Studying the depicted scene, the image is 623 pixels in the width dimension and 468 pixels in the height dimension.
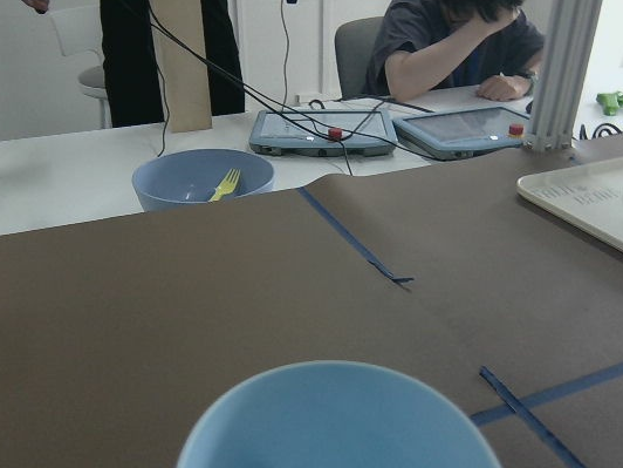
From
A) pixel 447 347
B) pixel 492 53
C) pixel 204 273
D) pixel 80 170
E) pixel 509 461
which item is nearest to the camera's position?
pixel 509 461

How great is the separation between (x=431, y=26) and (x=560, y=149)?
79.0 cm

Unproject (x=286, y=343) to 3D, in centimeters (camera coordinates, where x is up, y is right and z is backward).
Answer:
(-8.7, -2.0, -43.2)

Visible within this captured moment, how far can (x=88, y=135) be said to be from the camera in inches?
46.25

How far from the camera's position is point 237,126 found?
124.2 cm

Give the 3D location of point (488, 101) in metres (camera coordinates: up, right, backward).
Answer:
(0.340, 0.455, -1.427)

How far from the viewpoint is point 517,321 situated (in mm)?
463

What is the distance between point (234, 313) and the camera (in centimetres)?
46.4

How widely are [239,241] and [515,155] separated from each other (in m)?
0.45

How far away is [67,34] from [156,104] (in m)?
0.65

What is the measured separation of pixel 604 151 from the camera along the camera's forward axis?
819 millimetres

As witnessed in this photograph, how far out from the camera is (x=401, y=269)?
20.92 inches

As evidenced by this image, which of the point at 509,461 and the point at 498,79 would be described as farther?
the point at 498,79

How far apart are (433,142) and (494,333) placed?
676 mm

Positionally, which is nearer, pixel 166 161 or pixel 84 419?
pixel 84 419

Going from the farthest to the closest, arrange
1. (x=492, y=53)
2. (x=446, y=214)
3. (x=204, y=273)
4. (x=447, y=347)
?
(x=492, y=53) → (x=446, y=214) → (x=204, y=273) → (x=447, y=347)

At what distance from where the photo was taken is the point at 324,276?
51.9 centimetres

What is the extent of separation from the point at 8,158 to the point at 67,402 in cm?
83.8

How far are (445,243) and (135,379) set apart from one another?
0.34 m

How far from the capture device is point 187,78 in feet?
3.76

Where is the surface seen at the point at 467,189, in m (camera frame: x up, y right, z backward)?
(0.056, 0.198, -0.701)

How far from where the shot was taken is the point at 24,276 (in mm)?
507

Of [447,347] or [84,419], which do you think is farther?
[447,347]
